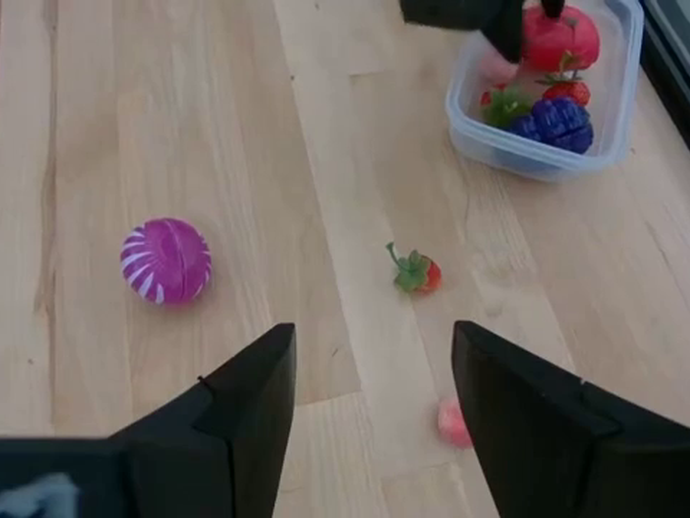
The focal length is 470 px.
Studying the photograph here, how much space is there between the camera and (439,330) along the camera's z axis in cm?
30.9

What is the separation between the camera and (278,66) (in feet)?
1.263

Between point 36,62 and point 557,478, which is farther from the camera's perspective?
point 36,62

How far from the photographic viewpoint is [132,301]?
0.303 meters

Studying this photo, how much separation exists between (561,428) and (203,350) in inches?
10.31

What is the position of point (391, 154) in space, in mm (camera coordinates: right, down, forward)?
(35, -80, 359)

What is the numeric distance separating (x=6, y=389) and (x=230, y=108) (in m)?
0.249

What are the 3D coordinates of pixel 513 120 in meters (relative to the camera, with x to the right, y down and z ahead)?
(0.123, -0.102, 0.345)

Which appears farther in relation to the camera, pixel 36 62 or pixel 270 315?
pixel 36 62

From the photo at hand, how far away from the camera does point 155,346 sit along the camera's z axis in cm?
29.3

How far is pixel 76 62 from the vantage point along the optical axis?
1.231ft

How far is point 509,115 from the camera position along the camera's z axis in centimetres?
34.7

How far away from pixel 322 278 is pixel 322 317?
0.027m

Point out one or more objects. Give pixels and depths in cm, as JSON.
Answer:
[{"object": "small strawberry", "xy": [414, 269], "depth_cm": 31.0}]

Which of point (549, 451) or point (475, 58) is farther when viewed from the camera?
point (475, 58)

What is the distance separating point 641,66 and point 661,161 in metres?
0.097

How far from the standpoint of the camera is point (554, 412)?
0.217 ft

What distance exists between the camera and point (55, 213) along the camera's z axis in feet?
1.060
